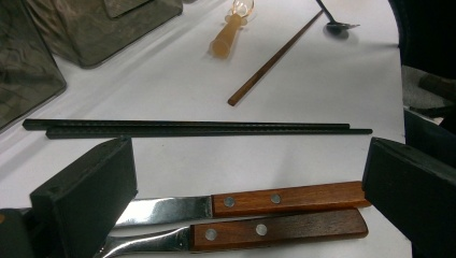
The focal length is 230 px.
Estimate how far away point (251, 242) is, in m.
0.118
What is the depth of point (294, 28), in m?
0.298
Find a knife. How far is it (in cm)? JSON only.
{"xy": [339, 196], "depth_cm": 13.8}
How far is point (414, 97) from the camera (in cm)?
105.1
